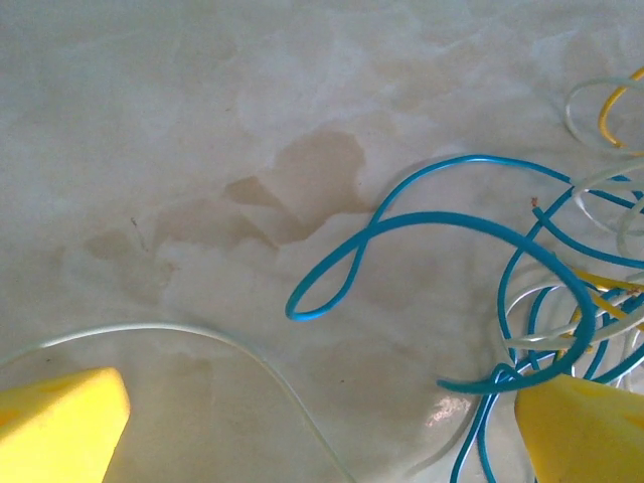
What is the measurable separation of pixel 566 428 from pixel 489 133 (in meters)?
0.085

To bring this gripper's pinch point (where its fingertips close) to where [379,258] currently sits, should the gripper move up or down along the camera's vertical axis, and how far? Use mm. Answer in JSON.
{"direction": "up", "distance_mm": 30}

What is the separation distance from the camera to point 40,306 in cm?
9.2

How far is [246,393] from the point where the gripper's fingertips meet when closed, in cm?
2.1

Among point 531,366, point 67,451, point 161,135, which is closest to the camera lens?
point 67,451

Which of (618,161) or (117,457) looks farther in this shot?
(618,161)

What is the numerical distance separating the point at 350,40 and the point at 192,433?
11.5 cm

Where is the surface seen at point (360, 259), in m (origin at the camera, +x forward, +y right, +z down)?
(0.111, 0.013, 0.004)

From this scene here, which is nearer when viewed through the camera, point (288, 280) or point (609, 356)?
point (288, 280)

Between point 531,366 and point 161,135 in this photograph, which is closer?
point 161,135

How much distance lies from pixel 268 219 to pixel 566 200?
3.86 inches

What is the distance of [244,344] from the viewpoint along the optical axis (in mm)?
102

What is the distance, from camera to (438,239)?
4.60 inches

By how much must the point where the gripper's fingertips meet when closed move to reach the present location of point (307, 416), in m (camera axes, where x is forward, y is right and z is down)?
(0.011, -0.003, 0.011)

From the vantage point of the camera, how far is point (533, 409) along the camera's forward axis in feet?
0.288

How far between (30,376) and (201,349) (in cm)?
3.9

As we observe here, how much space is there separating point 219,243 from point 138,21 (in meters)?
0.060

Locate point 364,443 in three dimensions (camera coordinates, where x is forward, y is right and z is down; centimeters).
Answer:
(10.8, 1.4, 5.5)

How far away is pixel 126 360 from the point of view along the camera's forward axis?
0.313 ft

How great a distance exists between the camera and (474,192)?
0.396 ft

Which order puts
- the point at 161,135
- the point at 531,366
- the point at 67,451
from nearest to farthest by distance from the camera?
the point at 67,451 < the point at 161,135 < the point at 531,366

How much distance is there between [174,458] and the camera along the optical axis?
0.317 feet

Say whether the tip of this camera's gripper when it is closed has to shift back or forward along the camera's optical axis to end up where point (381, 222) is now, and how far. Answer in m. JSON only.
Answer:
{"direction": "forward", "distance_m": 0.019}

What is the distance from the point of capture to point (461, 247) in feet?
0.389

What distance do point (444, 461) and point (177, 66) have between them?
13.2 centimetres

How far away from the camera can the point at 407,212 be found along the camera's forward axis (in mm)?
115

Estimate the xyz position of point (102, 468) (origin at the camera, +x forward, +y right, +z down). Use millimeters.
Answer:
(88, -48, 50)
